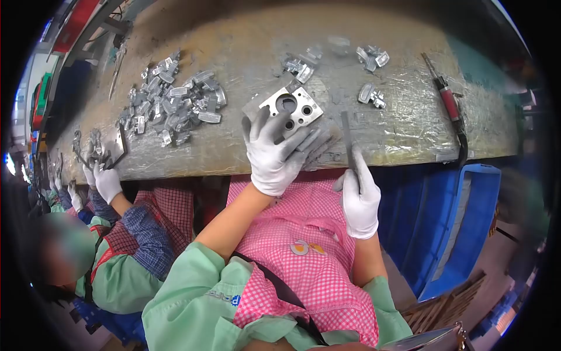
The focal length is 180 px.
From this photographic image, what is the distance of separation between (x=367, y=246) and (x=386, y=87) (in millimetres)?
326

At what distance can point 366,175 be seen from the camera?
24.9 cm

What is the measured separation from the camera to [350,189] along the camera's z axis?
0.266m

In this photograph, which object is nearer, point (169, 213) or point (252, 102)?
point (252, 102)

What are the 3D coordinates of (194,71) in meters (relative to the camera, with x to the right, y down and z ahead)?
(-0.216, -0.244, 0.355)

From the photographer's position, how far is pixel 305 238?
0.352 meters

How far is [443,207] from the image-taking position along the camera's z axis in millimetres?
395

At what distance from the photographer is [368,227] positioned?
0.261m

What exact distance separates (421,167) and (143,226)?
96.7 centimetres

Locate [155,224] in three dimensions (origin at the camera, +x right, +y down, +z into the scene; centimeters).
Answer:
(-38.2, 16.3, 42.2)

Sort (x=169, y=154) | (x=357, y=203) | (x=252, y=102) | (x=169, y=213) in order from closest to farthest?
(x=357, y=203), (x=252, y=102), (x=169, y=154), (x=169, y=213)

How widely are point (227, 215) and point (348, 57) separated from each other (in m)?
0.401

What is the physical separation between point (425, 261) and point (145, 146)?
989mm

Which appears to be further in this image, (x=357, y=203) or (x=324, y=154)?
(x=324, y=154)

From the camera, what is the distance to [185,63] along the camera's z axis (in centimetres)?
35.2

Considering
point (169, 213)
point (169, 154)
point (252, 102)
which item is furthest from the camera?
point (169, 213)

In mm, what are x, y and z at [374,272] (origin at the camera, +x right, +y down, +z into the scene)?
(189, 207, 286)

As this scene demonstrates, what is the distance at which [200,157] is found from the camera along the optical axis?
373mm

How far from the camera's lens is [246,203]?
0.301 m

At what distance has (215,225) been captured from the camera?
29.8 centimetres

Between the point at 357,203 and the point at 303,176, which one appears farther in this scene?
the point at 303,176

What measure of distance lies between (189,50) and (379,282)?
2.256ft

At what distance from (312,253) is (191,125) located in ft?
1.195
